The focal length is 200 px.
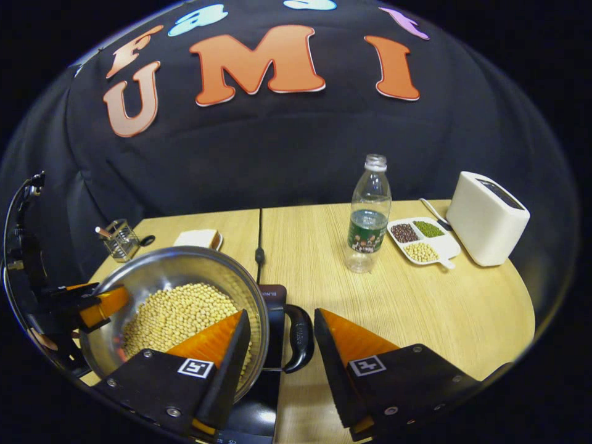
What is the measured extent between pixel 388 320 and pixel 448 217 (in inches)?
15.66

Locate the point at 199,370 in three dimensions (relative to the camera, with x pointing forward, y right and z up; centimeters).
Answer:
(5.3, -3.8, -6.8)

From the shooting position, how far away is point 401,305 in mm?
287

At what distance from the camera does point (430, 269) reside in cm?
35.2

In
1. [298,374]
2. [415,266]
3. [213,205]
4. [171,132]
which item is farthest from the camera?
[213,205]

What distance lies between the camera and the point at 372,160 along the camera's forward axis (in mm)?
255

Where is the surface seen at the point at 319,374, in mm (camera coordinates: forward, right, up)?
(185, 37, -215)

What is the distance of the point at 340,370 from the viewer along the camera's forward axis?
6.9 cm

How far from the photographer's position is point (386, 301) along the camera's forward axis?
0.299 meters

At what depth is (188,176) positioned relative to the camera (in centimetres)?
59.2

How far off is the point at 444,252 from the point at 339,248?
260 millimetres

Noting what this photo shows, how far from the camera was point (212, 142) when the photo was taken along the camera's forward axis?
53.4 centimetres

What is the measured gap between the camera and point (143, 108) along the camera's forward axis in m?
0.405

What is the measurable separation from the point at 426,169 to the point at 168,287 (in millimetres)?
835

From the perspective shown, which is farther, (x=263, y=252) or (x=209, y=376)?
(x=263, y=252)

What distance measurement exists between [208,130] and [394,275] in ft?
2.092

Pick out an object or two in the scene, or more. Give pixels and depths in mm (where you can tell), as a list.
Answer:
- pot (173, 271): 233 mm
- induction cooktop (272, 320)

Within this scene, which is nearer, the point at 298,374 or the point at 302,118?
the point at 298,374
